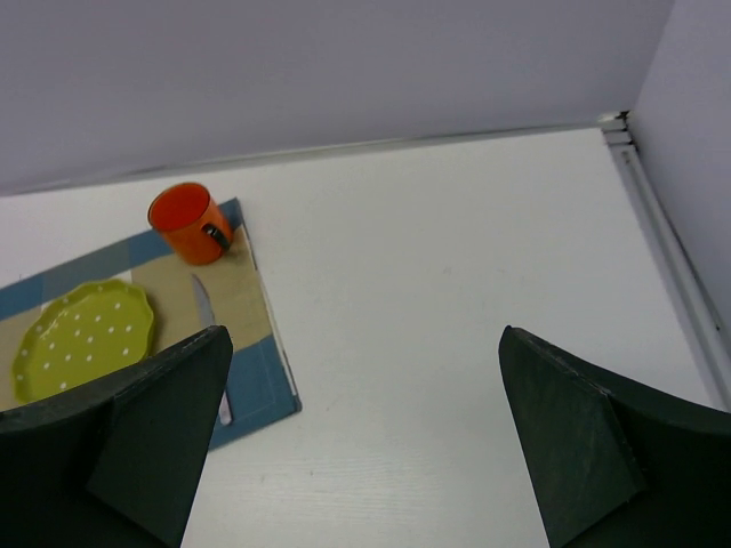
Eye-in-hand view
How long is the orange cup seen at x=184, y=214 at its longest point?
11.7 cm
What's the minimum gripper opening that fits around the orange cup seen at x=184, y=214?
8.3 cm
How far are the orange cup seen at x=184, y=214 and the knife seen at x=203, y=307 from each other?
13.6 cm
